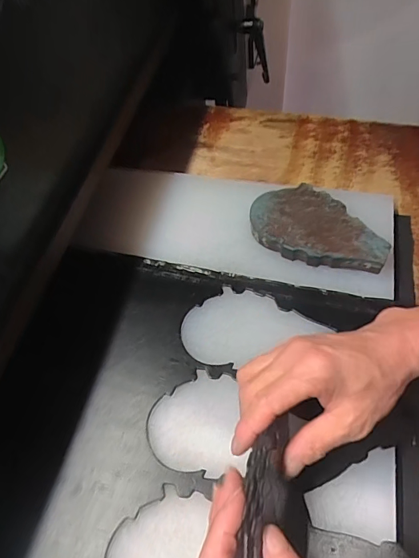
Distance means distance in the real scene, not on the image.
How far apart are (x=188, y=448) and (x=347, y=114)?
1589mm

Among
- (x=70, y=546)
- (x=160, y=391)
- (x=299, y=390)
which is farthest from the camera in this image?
(x=160, y=391)

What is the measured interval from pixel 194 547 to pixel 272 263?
27.5cm

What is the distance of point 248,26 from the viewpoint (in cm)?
73.0

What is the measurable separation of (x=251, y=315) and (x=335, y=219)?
0.468 feet

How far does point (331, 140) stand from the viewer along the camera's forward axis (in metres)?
0.60

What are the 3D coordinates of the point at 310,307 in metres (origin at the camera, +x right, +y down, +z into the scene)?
(0.102, 0.029, 0.428)

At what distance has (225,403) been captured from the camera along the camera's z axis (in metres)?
0.38

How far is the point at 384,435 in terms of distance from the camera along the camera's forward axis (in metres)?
0.35

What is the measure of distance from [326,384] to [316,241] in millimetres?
199

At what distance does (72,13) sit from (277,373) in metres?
0.74

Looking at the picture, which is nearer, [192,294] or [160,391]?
[160,391]

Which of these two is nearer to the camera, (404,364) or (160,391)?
(404,364)

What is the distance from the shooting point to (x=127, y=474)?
13.75 inches

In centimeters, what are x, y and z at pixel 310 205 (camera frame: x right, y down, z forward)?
(11.4, -8.3, 47.8)

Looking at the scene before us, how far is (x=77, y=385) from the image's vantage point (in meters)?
0.40

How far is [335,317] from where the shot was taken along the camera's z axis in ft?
1.38

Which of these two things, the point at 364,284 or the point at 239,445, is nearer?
the point at 239,445

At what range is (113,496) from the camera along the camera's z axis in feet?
1.12

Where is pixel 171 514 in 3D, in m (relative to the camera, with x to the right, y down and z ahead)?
(-0.030, 0.186, 0.334)

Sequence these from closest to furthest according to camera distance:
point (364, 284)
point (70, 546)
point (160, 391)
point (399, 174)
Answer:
point (70, 546) → point (160, 391) → point (364, 284) → point (399, 174)

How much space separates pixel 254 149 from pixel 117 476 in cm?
46.1

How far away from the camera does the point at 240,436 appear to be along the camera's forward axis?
0.30m
